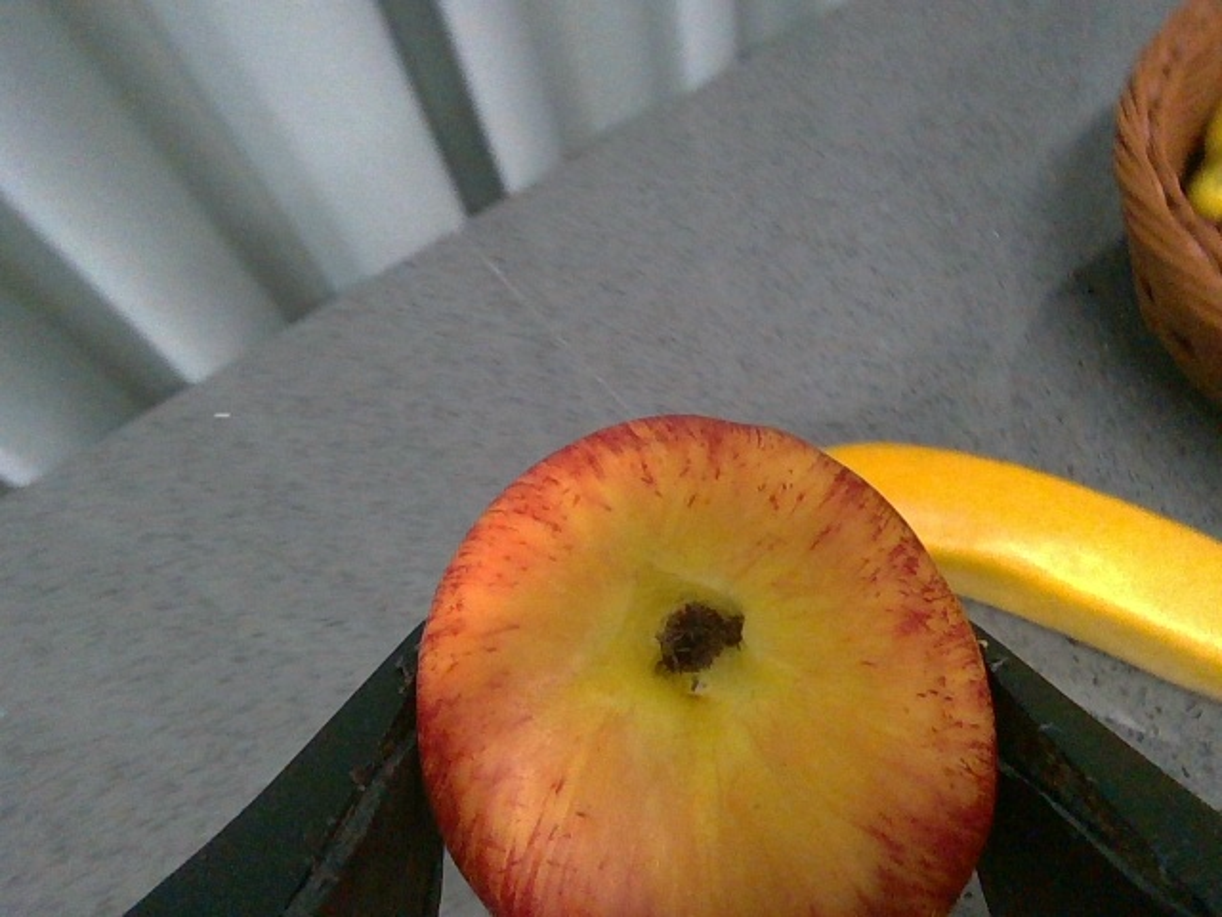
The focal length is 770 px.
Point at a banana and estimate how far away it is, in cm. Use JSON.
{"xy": [1045, 549], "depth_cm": 19.7}
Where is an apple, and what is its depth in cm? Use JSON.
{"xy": [701, 688], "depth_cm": 7.2}
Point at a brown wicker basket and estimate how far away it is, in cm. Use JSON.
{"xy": [1173, 94], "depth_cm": 24.5}
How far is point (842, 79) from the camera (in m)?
0.381
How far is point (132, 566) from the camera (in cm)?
29.2
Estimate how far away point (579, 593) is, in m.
0.075
